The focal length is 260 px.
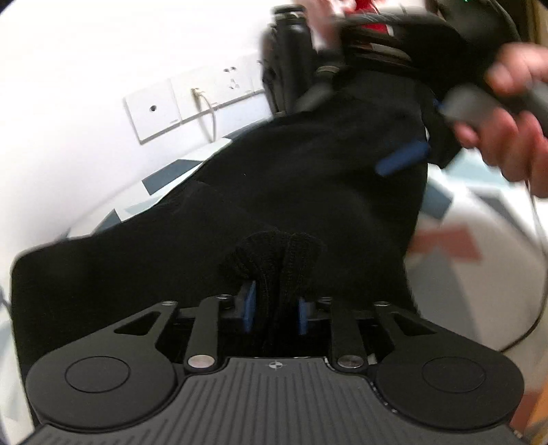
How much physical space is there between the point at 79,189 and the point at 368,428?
18.15 inches

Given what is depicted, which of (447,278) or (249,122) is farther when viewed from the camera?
(249,122)

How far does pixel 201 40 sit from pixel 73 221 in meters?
0.39

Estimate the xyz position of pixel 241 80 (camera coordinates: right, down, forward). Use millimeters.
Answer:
(-60, -290, 449)

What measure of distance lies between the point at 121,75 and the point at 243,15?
264 millimetres

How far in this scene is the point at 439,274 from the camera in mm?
194

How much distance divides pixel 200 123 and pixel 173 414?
0.48 meters

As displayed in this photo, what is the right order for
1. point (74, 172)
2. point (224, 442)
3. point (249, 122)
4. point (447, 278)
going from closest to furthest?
1. point (224, 442)
2. point (447, 278)
3. point (74, 172)
4. point (249, 122)

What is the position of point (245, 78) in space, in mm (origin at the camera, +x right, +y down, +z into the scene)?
(-54, -295, 452)

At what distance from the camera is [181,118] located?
1.340 feet

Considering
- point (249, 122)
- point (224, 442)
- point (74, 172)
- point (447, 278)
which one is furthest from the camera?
point (249, 122)

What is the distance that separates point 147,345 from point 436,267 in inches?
9.27

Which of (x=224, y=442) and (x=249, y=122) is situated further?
(x=249, y=122)

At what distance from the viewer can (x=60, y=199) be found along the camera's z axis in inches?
12.34

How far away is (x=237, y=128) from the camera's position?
1.642 ft

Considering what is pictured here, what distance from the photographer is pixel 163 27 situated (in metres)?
0.30

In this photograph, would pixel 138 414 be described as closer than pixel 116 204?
Yes

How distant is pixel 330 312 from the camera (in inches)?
3.46

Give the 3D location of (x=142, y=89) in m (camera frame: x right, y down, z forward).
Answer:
(-0.213, -0.224, 0.338)

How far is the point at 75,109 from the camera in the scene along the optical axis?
27.5 cm

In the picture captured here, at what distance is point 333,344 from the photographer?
2.64 inches

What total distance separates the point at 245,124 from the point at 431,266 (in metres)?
0.45

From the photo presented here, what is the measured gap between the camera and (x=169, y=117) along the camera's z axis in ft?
1.29
